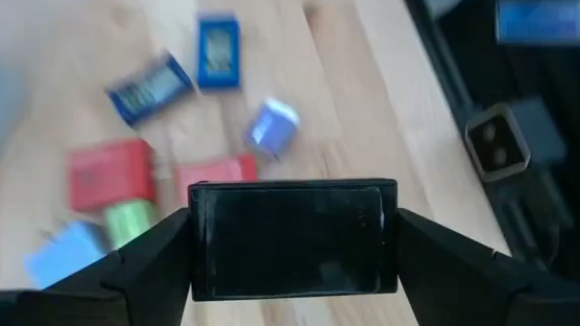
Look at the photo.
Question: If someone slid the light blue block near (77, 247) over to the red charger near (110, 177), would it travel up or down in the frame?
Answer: Up

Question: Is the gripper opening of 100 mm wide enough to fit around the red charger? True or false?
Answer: True

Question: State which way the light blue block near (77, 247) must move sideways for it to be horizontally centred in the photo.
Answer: Right

